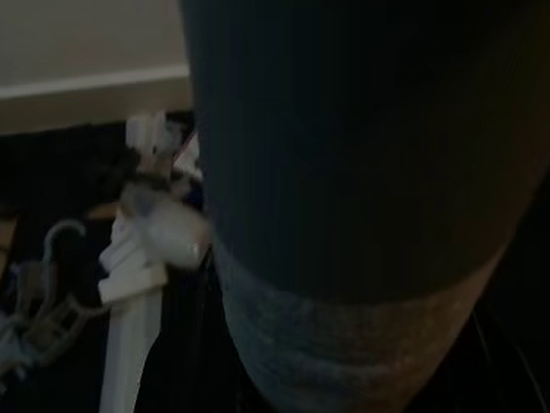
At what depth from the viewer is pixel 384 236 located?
0.052 meters

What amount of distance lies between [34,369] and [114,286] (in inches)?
5.22

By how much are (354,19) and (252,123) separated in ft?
0.042

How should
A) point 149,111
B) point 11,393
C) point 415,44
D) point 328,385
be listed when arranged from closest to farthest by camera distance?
point 415,44 → point 328,385 → point 11,393 → point 149,111

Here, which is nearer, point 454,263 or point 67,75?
point 454,263

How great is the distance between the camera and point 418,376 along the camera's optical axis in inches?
2.55

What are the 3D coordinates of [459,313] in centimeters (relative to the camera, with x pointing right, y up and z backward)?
(1.9, -1.1, -6.1)

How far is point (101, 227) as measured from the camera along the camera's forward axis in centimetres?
80.4

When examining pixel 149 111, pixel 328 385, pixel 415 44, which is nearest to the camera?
pixel 415 44

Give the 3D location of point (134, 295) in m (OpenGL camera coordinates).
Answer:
(-0.175, -0.111, -0.758)

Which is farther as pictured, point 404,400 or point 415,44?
point 404,400

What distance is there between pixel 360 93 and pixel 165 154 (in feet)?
2.681

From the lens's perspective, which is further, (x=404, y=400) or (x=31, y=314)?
(x=31, y=314)

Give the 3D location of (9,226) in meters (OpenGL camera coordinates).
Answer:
(-0.362, -0.027, -0.821)

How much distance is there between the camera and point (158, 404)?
6.6 centimetres

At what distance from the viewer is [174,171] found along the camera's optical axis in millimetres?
827

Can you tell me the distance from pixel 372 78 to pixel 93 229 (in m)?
0.802

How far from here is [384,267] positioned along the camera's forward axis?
0.179 ft

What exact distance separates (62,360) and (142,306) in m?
0.112

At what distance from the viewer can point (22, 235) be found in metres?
0.815

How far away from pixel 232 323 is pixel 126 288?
714 mm

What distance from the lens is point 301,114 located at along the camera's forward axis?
4.6 cm

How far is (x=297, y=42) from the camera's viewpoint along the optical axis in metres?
0.043
